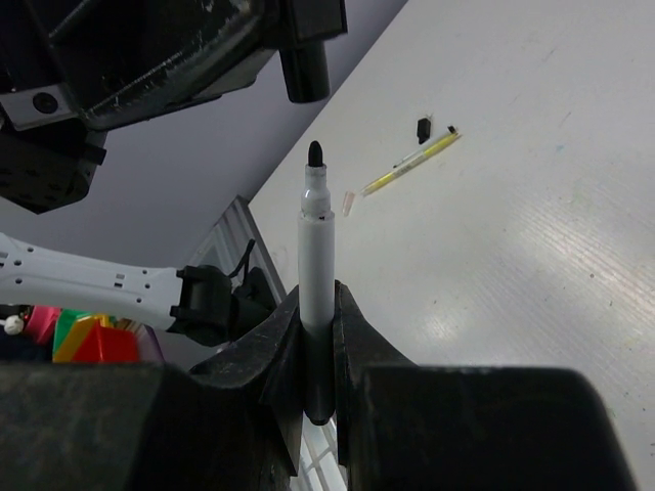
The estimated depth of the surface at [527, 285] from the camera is 35.8 centimeters.
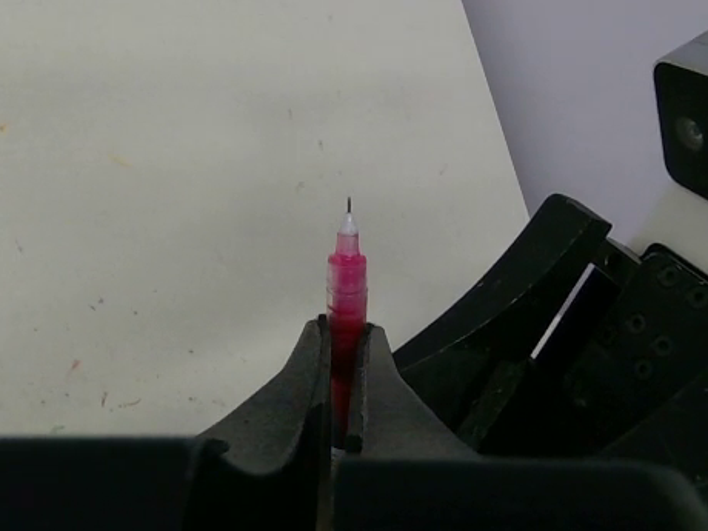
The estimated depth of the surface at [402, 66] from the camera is 60.9 centimeters.
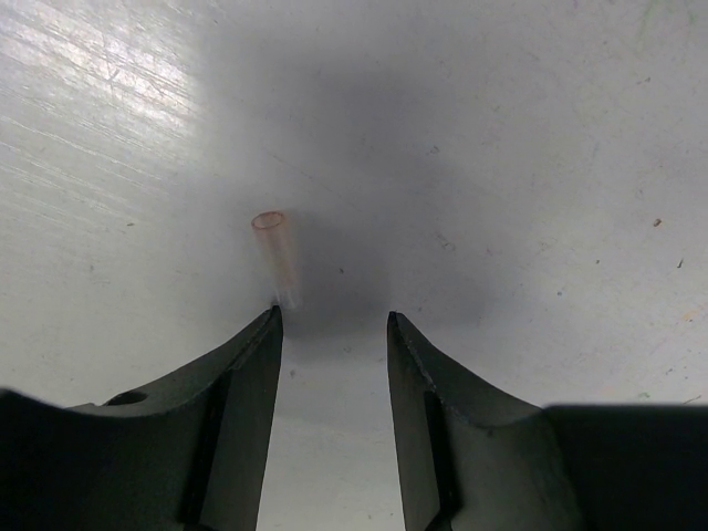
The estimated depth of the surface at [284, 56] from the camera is 10.5 centimeters.
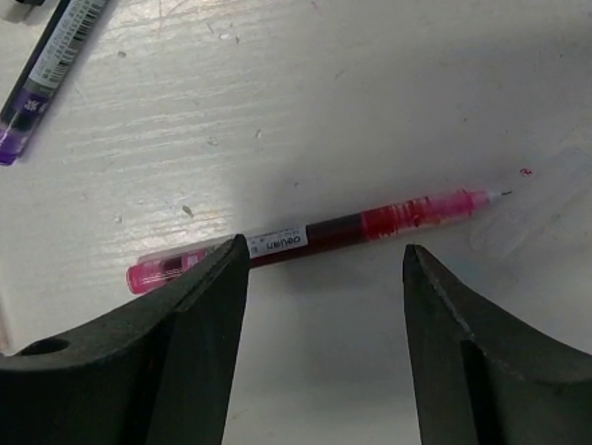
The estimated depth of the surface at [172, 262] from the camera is 17.3 centimeters.
